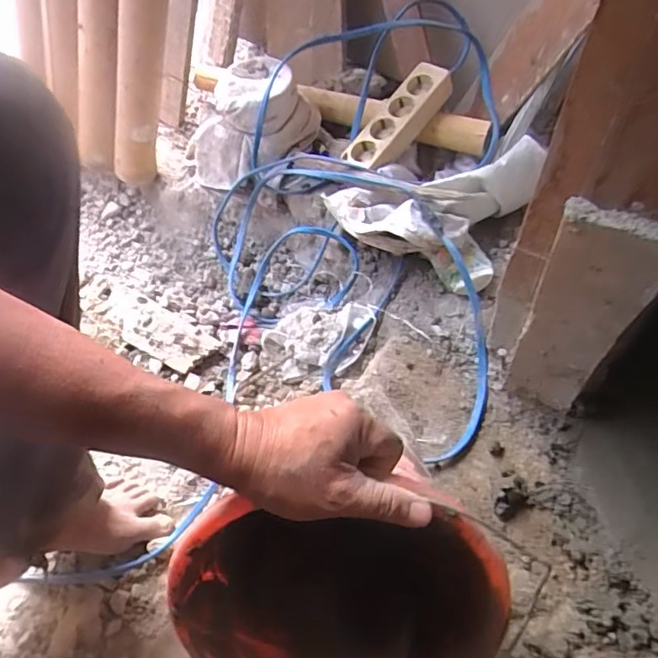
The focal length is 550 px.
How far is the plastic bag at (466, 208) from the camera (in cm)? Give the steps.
Endpoints: (331, 215), (547, 151)
Physical size ≈ 30.9 cm
Apparent size = sqrt((547 - 331)^2 + (215 - 151)^2) = 225 px
Depth = focal length * physical size / apparent size = 550 * 30.9 / 225 = 75.5 cm
